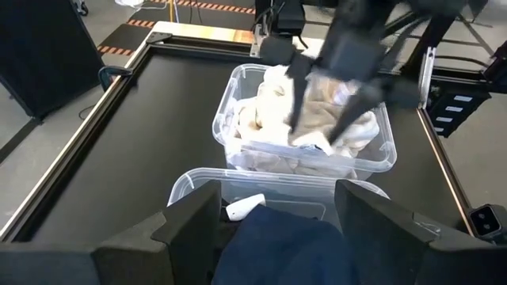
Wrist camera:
I want to know the distance between the gripper fingertips and the navy towel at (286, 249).
207 millimeters.
